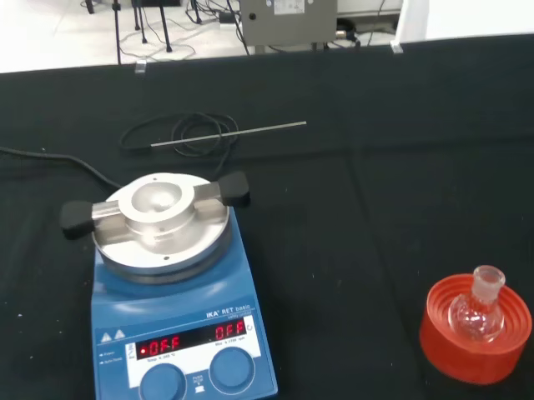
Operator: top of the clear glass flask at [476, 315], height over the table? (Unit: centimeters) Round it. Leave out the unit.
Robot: 10
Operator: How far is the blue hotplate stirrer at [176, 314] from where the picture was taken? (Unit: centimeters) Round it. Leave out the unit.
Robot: 49
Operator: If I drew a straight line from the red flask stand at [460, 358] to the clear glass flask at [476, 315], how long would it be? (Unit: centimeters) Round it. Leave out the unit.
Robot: 4
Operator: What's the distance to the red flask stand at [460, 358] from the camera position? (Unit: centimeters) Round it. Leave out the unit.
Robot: 47
